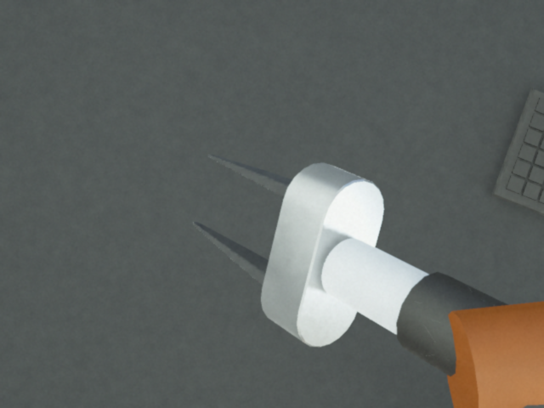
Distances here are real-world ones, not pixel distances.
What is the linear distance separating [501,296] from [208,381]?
1.097ft

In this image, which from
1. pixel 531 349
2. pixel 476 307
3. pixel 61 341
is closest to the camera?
pixel 531 349

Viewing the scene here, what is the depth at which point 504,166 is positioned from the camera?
0.85 meters

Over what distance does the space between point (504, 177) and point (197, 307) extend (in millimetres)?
367

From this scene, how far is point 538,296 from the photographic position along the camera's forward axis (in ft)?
2.77

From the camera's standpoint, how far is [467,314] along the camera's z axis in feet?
1.30

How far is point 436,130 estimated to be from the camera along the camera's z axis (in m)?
0.87

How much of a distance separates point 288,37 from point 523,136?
28.7 cm

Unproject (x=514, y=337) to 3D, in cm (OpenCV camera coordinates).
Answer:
(11.9, 6.6, 37.6)

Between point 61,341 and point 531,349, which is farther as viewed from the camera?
point 61,341

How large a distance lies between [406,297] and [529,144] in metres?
0.48

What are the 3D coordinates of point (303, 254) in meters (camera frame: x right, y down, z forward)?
(0.020, 0.032, 0.492)

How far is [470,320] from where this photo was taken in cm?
38.7

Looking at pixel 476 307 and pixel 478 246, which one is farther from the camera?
pixel 478 246

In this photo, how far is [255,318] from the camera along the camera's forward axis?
0.84 meters

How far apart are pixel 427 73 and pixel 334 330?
0.45 meters

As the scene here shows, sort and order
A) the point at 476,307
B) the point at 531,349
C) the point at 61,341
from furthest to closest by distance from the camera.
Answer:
the point at 61,341 → the point at 476,307 → the point at 531,349

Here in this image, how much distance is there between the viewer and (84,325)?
0.84 m

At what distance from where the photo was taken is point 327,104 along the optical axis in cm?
87.2

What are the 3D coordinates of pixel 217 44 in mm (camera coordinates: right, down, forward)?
(-63, -183, 882)

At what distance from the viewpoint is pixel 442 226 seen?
0.85m

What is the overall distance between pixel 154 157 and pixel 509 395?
0.57 m
